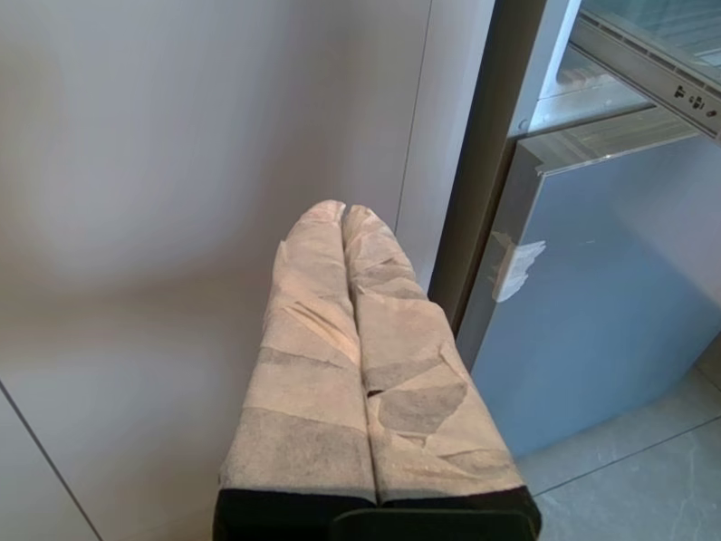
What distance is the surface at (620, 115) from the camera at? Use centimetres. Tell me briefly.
The depth is 68.2 centimetres.

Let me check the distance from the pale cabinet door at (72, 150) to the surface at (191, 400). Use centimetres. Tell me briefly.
~40.4 centimetres

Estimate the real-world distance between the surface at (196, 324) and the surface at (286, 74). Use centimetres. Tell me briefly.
They're about 30.1 centimetres apart.

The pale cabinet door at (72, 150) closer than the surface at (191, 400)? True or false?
True.

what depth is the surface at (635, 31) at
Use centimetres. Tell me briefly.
About 58.2 centimetres.

